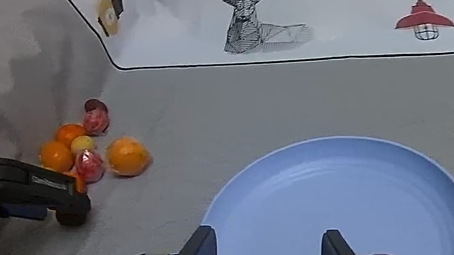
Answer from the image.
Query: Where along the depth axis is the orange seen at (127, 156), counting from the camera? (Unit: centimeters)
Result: 38.9 cm
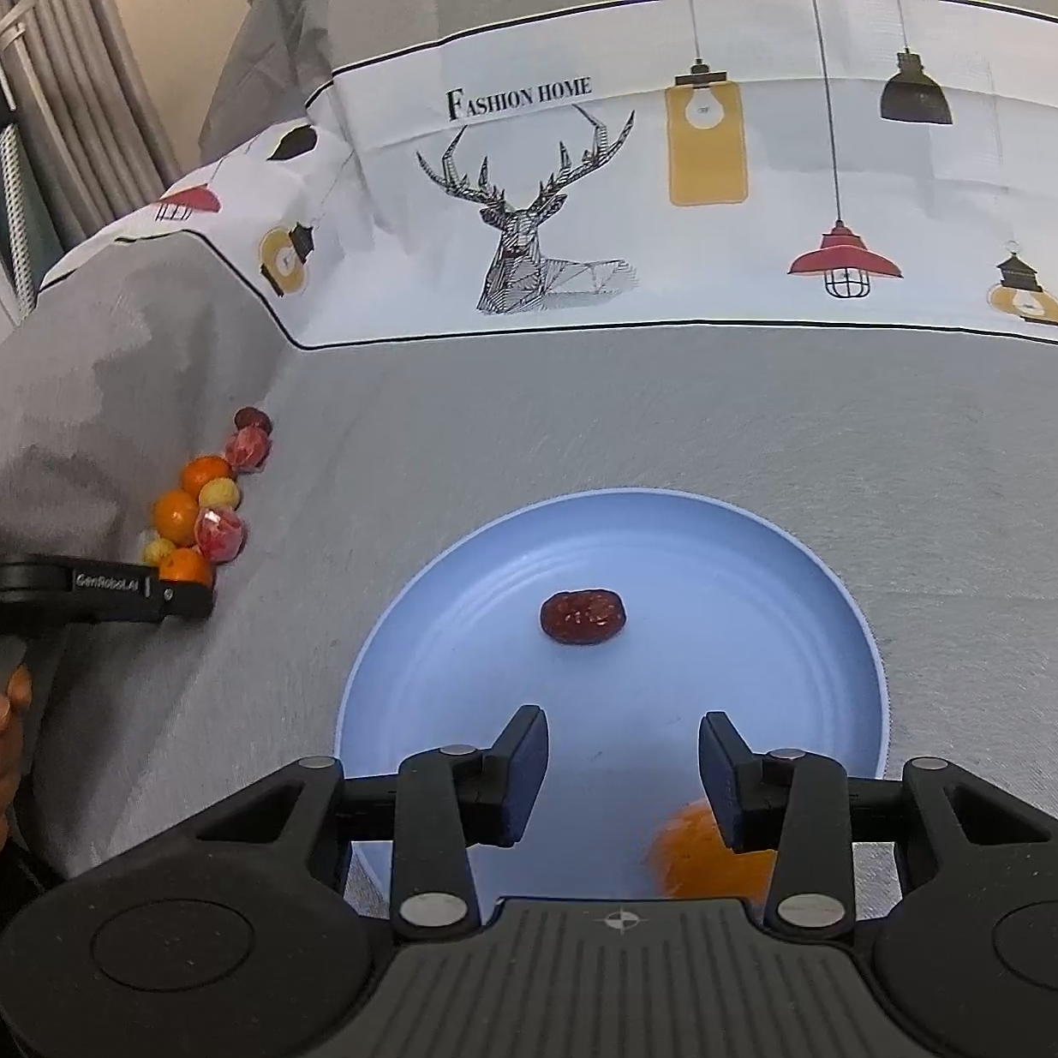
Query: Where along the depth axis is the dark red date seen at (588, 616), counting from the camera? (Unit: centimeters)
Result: 24.7 cm
